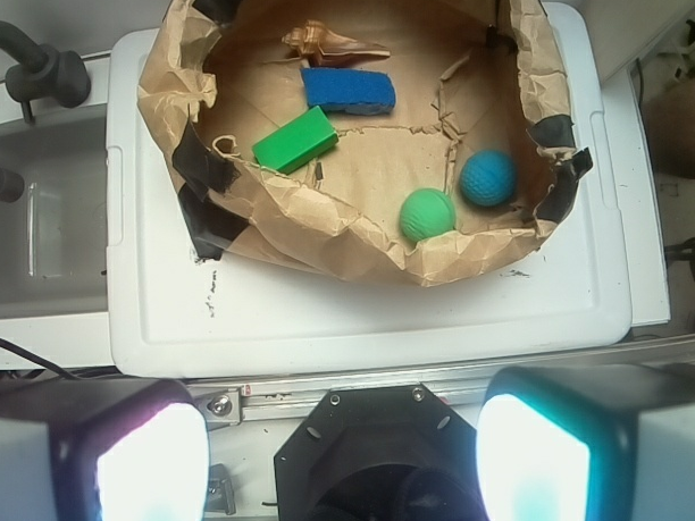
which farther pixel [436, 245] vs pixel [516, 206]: Pixel [516, 206]
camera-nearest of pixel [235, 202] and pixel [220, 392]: Pixel [235, 202]
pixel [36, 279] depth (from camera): 31 cm
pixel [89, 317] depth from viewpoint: 30 cm
